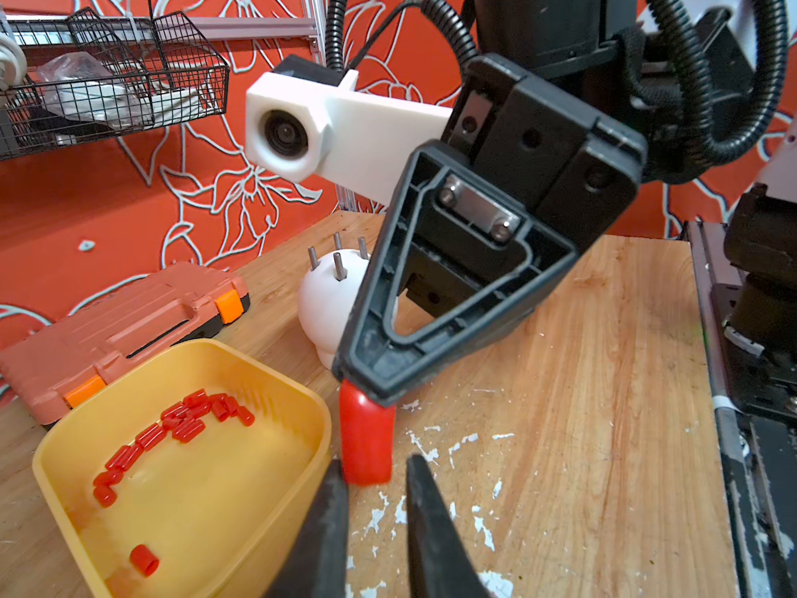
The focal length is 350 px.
<question>in my own camera frame should I move up or down so I'm pointing straight at the shallow yellow plastic tray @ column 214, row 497
[A] up [B] down</question>
<answer>B</answer>
<question>How far is the shallow yellow plastic tray in front of your fingers, counting only the gripper's forward direction?
[A] 127 mm [B] 59 mm</question>
<answer>A</answer>
<question>Determine if the shallow yellow plastic tray is positioned left of the end effector.
[A] Yes [B] No</question>
<answer>A</answer>
